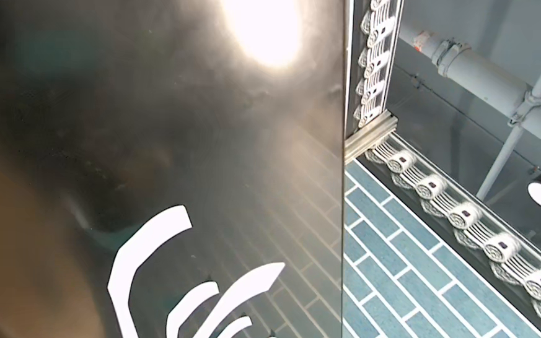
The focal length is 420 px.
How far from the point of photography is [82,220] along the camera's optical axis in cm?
15.6

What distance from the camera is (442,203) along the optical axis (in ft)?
2.983

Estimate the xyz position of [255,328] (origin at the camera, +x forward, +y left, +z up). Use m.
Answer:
(0.357, 0.017, -0.126)

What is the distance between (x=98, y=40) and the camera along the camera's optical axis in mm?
116

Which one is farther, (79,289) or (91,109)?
(79,289)

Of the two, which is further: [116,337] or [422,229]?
[422,229]

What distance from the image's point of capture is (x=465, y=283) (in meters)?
0.840

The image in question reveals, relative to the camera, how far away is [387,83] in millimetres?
901

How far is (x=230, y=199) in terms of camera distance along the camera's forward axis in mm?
213

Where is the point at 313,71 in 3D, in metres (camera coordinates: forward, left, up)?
(0.191, -0.016, 0.040)

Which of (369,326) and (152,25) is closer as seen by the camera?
(152,25)

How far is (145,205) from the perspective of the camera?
17.6 cm

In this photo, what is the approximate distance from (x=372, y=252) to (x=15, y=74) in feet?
2.738

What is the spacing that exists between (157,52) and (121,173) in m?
0.049

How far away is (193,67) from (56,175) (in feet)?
0.198

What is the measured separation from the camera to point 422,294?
83.7 cm

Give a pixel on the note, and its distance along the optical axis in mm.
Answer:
(235,296), 294 mm
